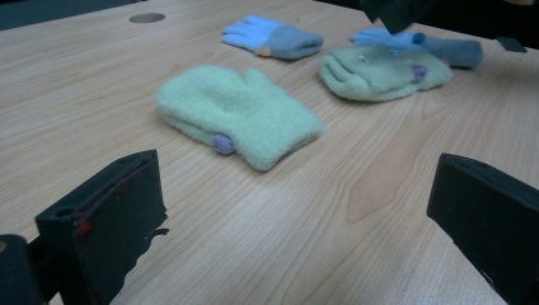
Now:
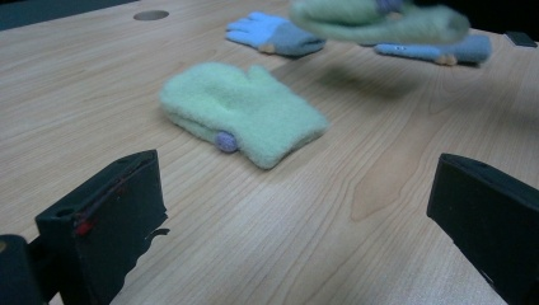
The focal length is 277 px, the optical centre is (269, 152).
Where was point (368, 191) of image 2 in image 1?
[363, 193]
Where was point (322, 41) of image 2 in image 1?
[317, 45]
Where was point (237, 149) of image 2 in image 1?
[233, 151]
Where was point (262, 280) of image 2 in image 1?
[259, 281]
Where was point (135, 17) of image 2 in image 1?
[131, 19]
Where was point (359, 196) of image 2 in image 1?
[355, 198]
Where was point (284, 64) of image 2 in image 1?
[280, 67]
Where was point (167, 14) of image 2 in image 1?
[163, 17]
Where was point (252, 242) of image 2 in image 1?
[249, 243]
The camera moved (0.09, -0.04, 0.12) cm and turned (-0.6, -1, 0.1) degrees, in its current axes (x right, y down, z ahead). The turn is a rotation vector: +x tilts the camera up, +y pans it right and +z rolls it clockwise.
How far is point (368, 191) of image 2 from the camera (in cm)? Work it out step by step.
Match in image 1: (363, 193)
Lens distortion: small
With the camera's turn undone = (363, 193) rotated by (0.6, 1, -0.1) degrees = (368, 190)
Shift in y = 190 - 191 = -1 px, too small to triangulate
Estimated depth ~ 15.9 cm
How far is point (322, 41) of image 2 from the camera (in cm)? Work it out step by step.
Match in image 1: (317, 45)
Lens distortion: small
With the camera's turn undone = (317, 45) rotated by (0.6, 1, -0.1) degrees = (322, 41)
Shift in x = 322 - 322 = 0 px, too small to triangulate
Estimated depth ~ 30.0 cm
